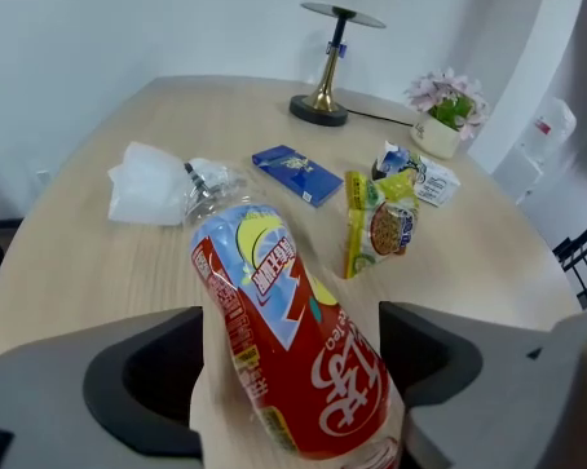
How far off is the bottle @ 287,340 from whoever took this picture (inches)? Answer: 2.9
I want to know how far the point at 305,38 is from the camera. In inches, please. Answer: 17.6
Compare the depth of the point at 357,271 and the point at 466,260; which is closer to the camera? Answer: point at 357,271
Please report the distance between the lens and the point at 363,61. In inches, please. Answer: 20.8
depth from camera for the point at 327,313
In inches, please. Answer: 4.0
